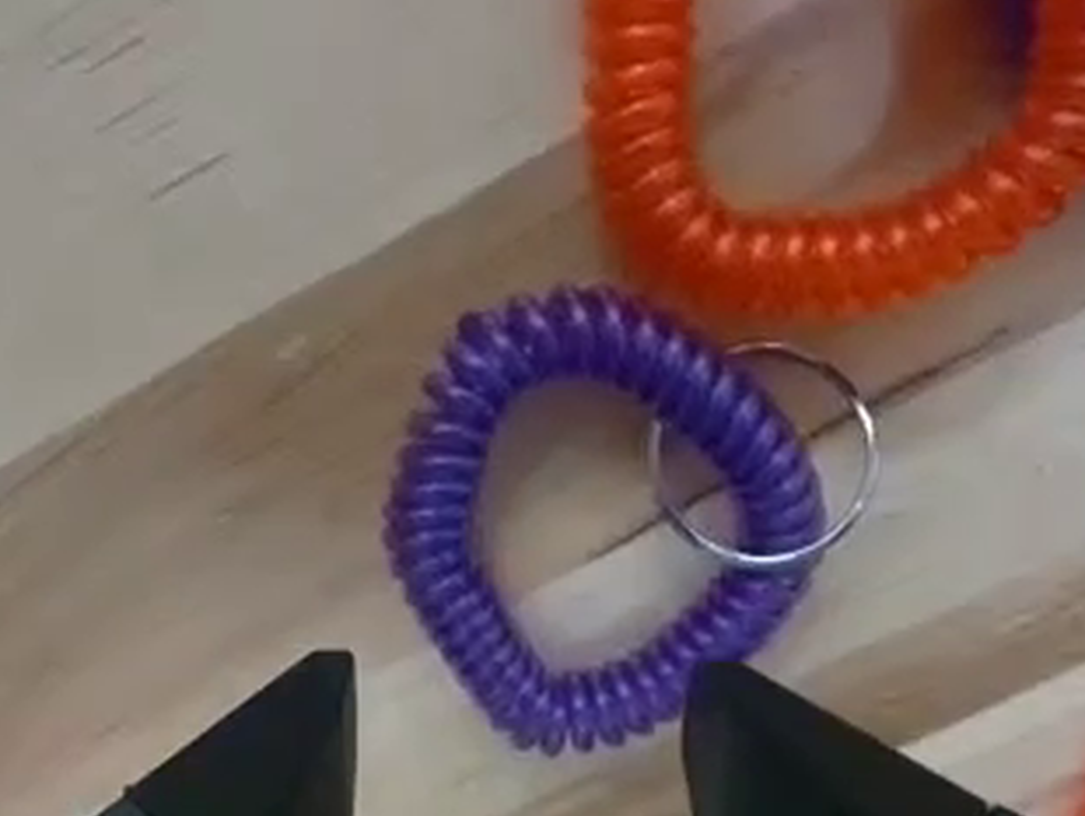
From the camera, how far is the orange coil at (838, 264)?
11cm

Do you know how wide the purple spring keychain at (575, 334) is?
5cm

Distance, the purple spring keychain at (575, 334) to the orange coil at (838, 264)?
3cm

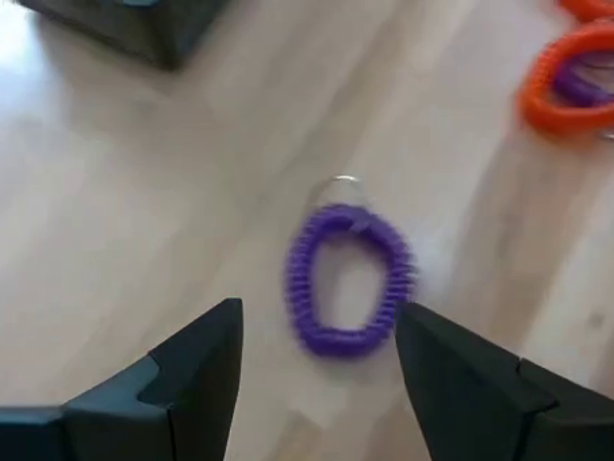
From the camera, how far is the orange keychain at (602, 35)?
18cm

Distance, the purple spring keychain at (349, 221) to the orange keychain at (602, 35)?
14cm

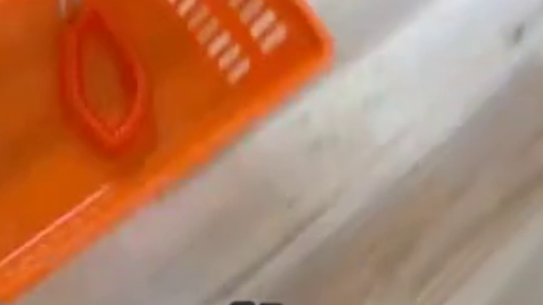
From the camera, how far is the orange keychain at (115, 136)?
24cm

